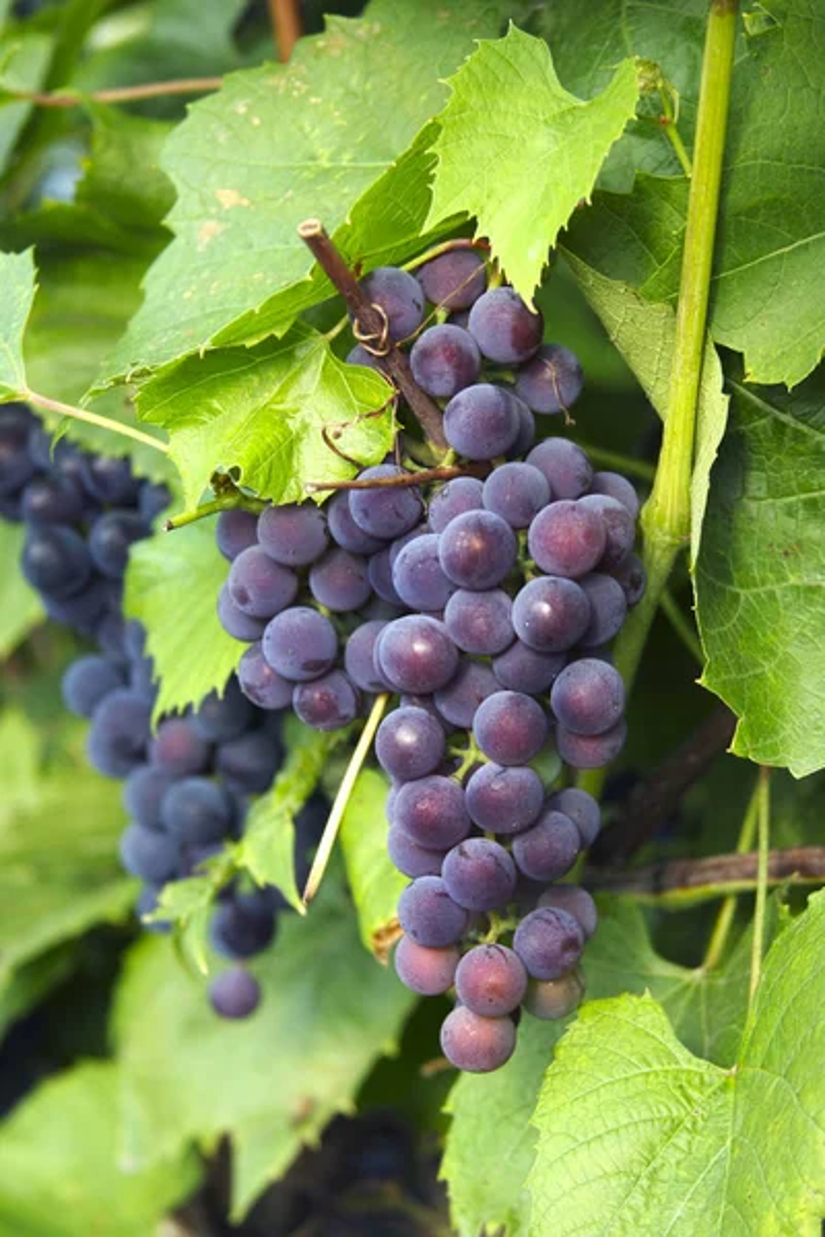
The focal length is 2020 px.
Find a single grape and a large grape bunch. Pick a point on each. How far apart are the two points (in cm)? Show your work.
Single grape: at (504, 798), depth ≈ 42.8 cm
Large grape bunch: at (458, 646), depth ≈ 43.4 cm
Offset across the image ≈ 3.4 cm
Depth offset = 43.4 - 42.8 = 0.6 cm
Total distance = √(offset across the image² + depth offset²) = √(3.4² + 0.6²) = 3.5 cm
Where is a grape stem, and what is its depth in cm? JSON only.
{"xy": [374, 328], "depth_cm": 44.2}
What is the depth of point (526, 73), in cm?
43.5
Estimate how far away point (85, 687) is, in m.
0.614
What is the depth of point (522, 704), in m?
0.430
